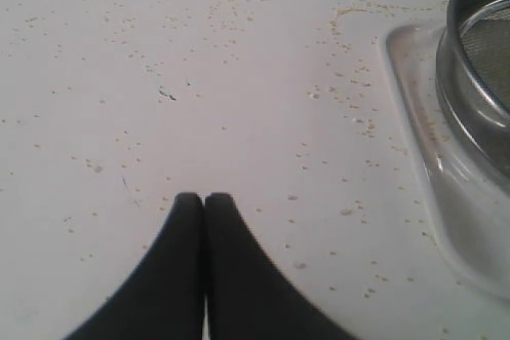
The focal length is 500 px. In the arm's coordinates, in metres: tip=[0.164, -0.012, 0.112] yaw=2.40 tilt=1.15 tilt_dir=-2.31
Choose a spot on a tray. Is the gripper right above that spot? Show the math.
Tray: at (454, 211)
Spot straight below the gripper: below the image
Error right in the image ≈ 0.128 m
Error up in the image ≈ 0.078 m
Image right, in the arm's axes = (cos(yaw), sin(yaw)) = (cos(2.40), sin(2.40)) = (-0.737, 0.675)
Image up, in the arm's axes = (-sin(yaw), cos(yaw)) = (-0.675, -0.737)
Move = error right · image right + error up · image up = 0.128 · (-0.737, 0.675) + 0.078 · (-0.675, -0.737) = (-0.147, 0.029) m
New position = tip + move = (0.164, -0.012) + (-0.147, 0.029) = (0.017, 0.017) m
Length of the move = √((-0.147)² + 0.029²) = 0.150 m
Lined up (within 0.02 m)? 0.150 ≥ 0.02, so no
